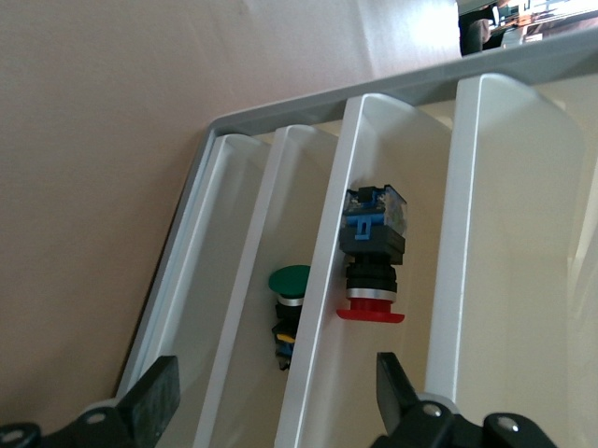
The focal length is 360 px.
> Tell me the distance between the camera and pixel 158,192. Give it in cm.
28.3
> Which is nearer to the camera, would you say: pixel 323,405 or pixel 70,357?
pixel 323,405
> Distance of pixel 523,44 relative to pixel 158,192 in cm?
25.8
> Check: pixel 82,110 nearer than 40 cm to camera? (Y/N)
Y
> I need to know which is nearer the camera, pixel 400,23 or pixel 518,51.
pixel 518,51
